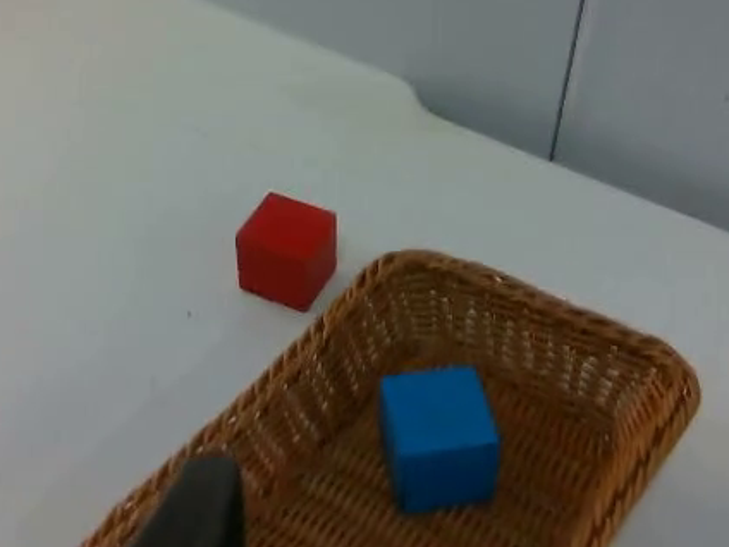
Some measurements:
**Question:** the blue square block at [441, 441], width
**Answer:** 2.1 inches.

**Question:** Length of the straight line joining the blue square block at [441, 441] and the red cube at [287, 236]?
**Answer:** 7.4 inches.

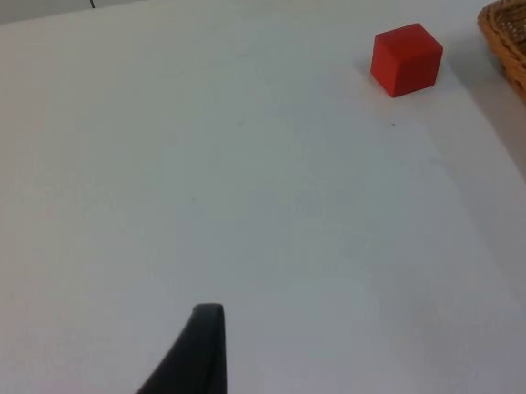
**Question:** the red cube at [408, 55], width
**Answer:** 2.8 inches.

**Question:** Length of the straight line joining the red cube at [408, 55] and the woven wicker basket at [502, 18]?
**Answer:** 4.3 inches.

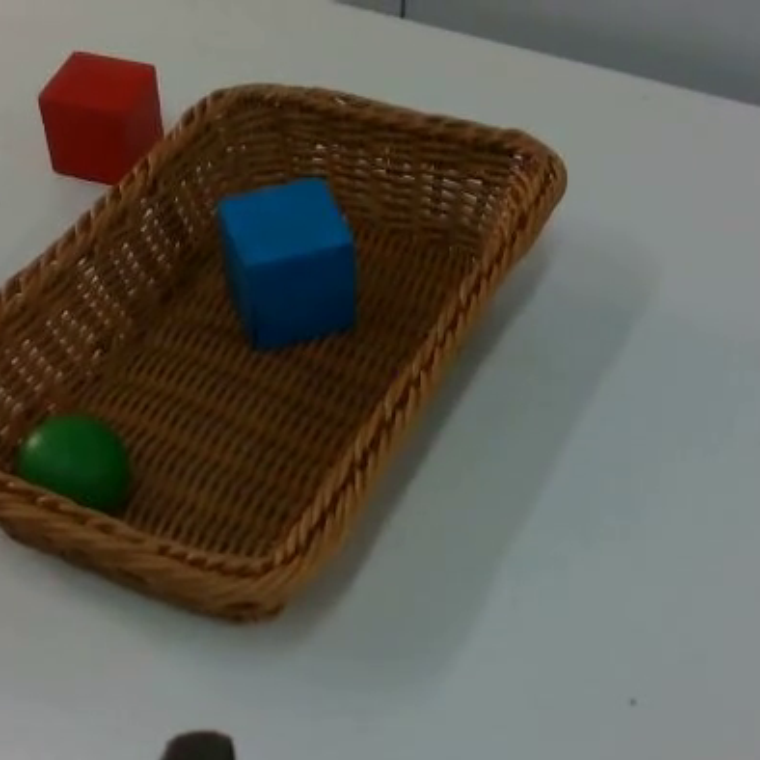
**Question:** Length of the straight line joining the blue square block at [288, 249] and the woven wicker basket at [259, 452]?
**Answer:** 3.5 inches.

